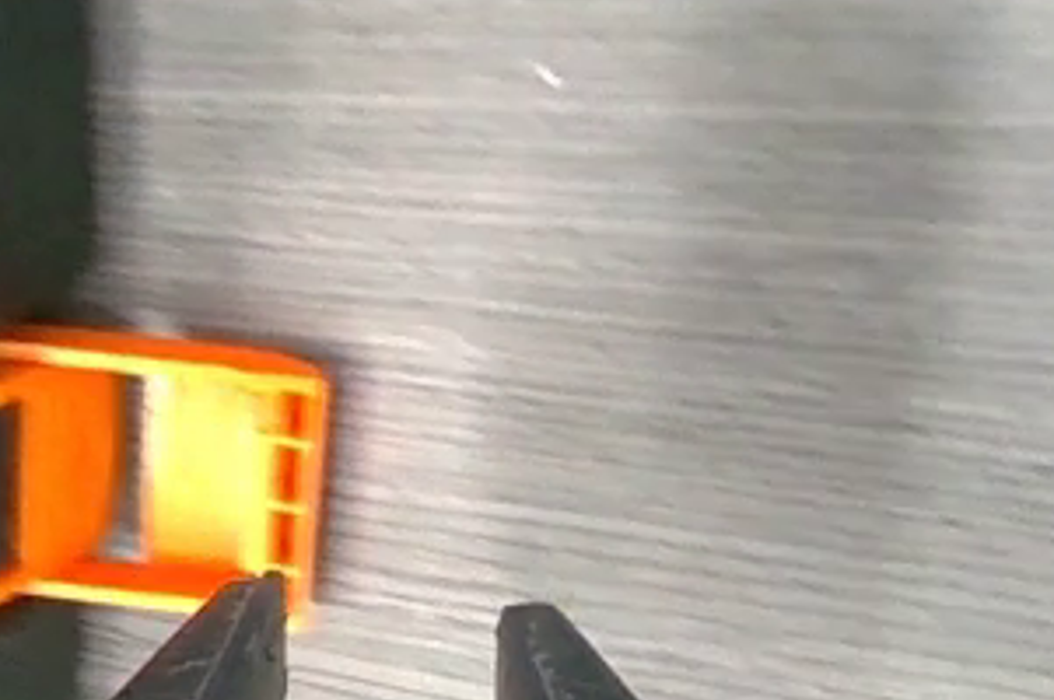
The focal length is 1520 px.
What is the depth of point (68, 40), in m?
0.19
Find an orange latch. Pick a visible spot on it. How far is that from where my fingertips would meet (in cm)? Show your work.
Where the fingertips would meet: pixel (383, 629), depth ≈ 14.9 cm
Orange latch: pixel (225, 470), depth ≈ 20.3 cm
Ahead = object depth - fingertip depth = 20.3 - 14.9 = 5.4 cm
Right of the fingertips ≈ -2.2 cm
Down from the fingertips ≈ -1.5 cm
Straight-line distance = sqrt(ahead^2 + right^2 + down^2) = sqrt(5.4^2 + (-2.2)^2 + (-1.5)^2) = 6.0 cm
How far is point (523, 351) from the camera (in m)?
0.19
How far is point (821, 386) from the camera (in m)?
0.17
